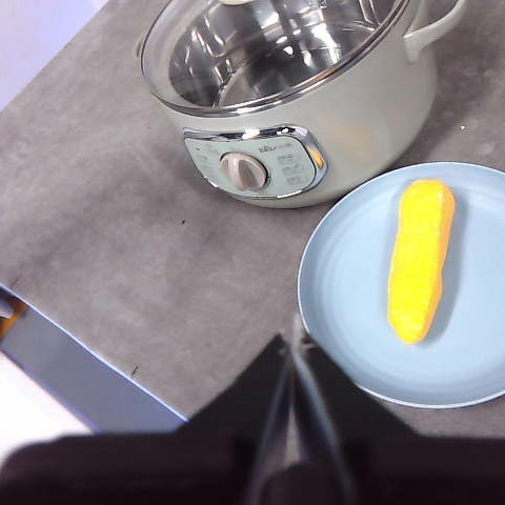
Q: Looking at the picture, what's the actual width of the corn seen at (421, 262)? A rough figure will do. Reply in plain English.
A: roughly 4 centimeters
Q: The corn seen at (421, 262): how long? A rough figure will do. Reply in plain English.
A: I'd say 13 centimeters.
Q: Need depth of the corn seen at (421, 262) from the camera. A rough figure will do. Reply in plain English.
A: That's 34 centimeters.
